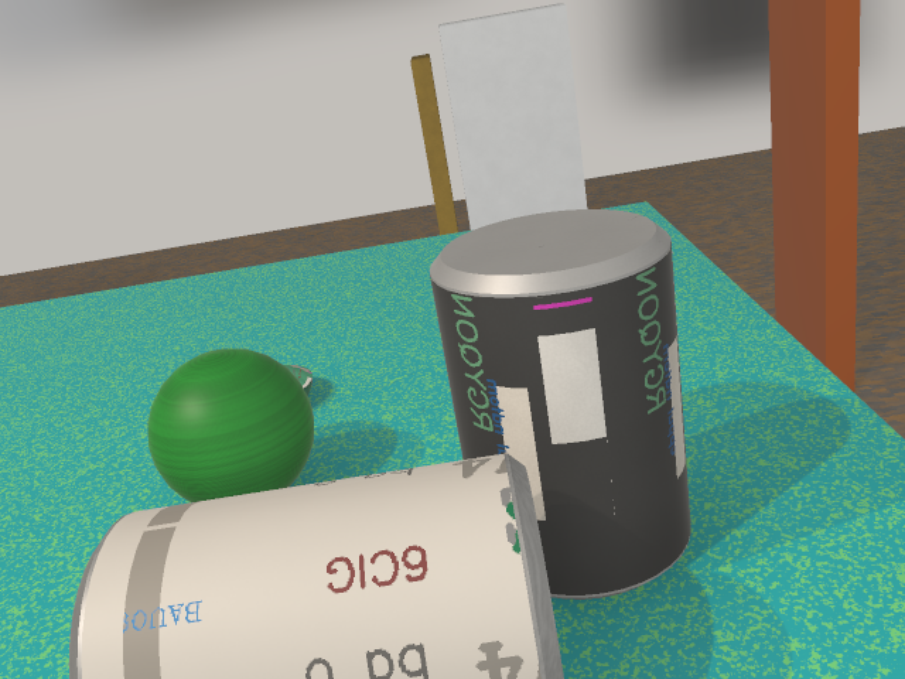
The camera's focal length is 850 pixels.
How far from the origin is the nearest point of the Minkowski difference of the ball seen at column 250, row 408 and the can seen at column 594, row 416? Roughly 8 cm
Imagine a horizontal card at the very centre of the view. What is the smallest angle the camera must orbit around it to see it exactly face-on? Roughly 69°
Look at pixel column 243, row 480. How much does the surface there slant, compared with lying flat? Roughly 76°
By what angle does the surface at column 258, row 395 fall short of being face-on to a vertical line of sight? Roughly 51°
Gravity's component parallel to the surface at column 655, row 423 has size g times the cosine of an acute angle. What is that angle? Roughly 0°
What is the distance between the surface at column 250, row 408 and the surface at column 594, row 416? Roughly 14 cm
